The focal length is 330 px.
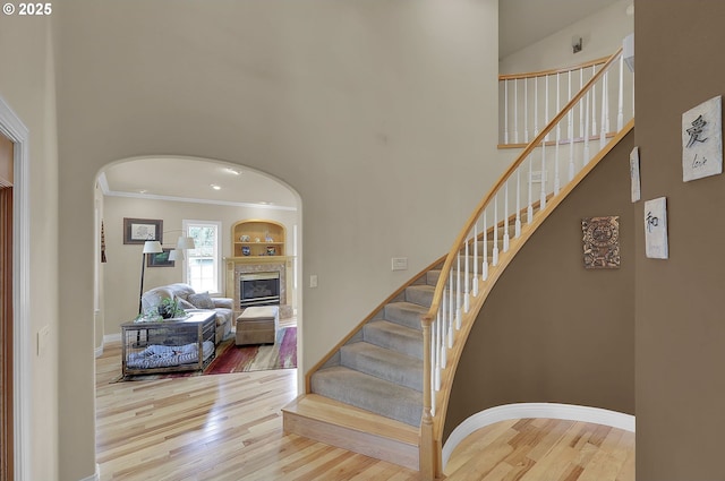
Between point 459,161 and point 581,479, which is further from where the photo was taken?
point 459,161

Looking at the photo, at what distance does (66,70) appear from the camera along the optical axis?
2.13m

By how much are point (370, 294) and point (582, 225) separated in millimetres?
2065

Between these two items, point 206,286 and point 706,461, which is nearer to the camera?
point 706,461

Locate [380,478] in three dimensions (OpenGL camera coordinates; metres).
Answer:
(0.12, -1.60, -2.24)

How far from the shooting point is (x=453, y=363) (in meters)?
2.46

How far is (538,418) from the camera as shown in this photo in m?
2.96

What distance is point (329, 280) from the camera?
331cm

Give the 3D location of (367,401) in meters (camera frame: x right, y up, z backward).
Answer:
(0.04, -1.35, -2.79)

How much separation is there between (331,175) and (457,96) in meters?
2.14

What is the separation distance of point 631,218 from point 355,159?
2.49 m

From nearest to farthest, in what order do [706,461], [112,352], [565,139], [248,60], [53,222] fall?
[706,461], [53,222], [248,60], [565,139], [112,352]

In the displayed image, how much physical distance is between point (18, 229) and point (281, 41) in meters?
2.51

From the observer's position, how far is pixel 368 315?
3582mm

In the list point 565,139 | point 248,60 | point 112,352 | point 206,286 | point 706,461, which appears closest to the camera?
point 706,461

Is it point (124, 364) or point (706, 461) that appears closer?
point (706, 461)

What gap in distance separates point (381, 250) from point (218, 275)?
507cm

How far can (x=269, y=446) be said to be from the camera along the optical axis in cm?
262

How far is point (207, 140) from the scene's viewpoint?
2639mm

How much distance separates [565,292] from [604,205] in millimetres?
794

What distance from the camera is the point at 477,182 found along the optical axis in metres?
4.38

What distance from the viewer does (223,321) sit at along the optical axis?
547 cm

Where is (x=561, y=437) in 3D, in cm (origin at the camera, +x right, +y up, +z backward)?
(160, -158, -267)
